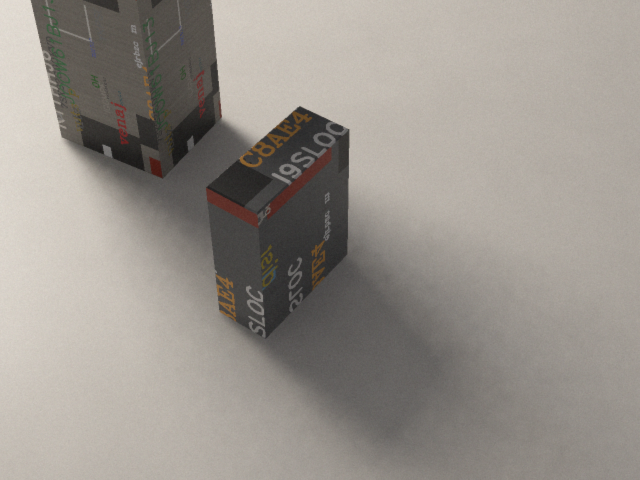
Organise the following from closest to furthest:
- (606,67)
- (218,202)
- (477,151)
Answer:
(218,202), (477,151), (606,67)

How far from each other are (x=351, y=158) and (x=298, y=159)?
0.135m

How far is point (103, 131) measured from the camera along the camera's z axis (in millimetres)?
647

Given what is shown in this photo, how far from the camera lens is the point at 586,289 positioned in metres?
0.590

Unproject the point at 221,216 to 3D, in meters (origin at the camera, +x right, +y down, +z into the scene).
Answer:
(-0.045, -0.011, 0.523)

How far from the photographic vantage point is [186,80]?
0.631 m

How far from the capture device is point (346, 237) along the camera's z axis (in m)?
0.596

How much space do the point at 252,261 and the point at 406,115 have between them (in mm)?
195

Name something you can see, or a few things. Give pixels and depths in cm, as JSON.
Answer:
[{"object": "box", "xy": [280, 219], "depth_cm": 52.4}]

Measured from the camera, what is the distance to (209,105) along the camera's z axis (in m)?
0.665

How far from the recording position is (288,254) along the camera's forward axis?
0.547m

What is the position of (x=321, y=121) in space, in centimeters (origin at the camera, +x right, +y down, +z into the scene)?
(0.1, -5.7, 54.6)

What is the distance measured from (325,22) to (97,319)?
0.277 m

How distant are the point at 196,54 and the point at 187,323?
0.154 metres

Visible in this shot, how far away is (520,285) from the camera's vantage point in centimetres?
59.2

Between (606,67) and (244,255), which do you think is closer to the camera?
(244,255)

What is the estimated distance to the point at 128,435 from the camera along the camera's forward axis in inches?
20.87

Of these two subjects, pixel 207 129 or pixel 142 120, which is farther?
pixel 207 129
